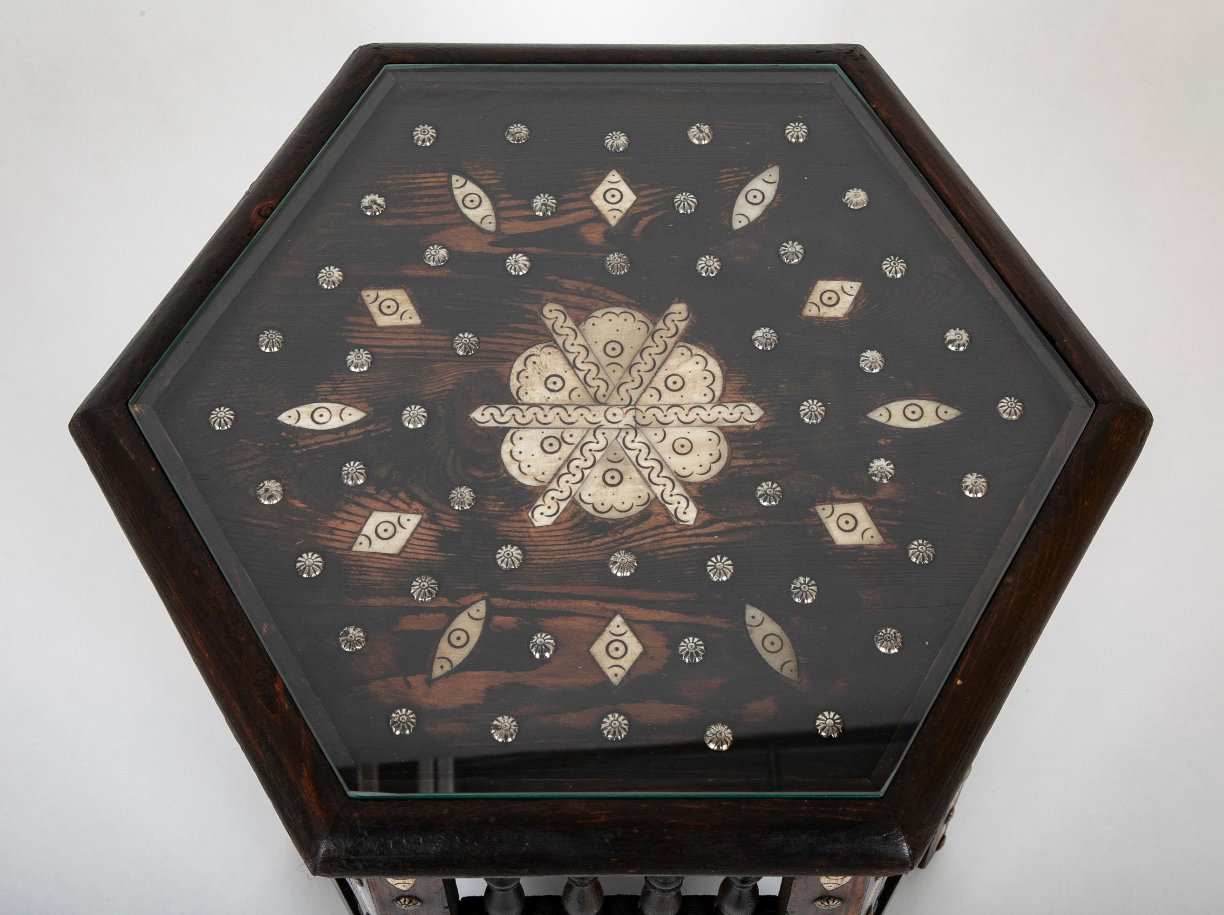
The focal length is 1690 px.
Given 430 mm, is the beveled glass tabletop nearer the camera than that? Nope.
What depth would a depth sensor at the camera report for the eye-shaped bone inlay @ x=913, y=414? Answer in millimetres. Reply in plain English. About 805 mm.
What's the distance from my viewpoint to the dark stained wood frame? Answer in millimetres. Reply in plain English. Its depth is about 708 mm.
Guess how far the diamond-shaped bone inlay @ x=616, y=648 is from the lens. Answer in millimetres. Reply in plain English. Somewhere near 757 mm.
